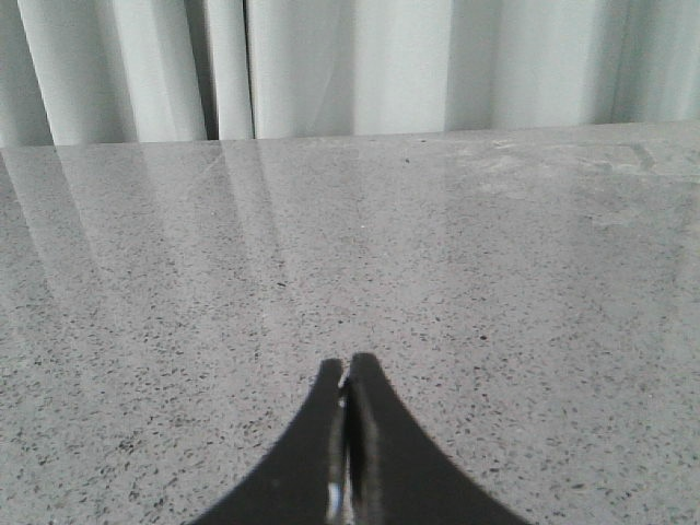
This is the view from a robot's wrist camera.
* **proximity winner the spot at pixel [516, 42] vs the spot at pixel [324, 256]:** spot at pixel [324, 256]
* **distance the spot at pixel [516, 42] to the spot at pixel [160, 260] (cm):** 47
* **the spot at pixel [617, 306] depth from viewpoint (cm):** 29
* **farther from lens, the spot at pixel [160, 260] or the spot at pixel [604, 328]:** spot at pixel [160, 260]
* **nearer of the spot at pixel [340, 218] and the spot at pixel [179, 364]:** spot at pixel [179, 364]
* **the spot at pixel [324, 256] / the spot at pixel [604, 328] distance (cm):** 17
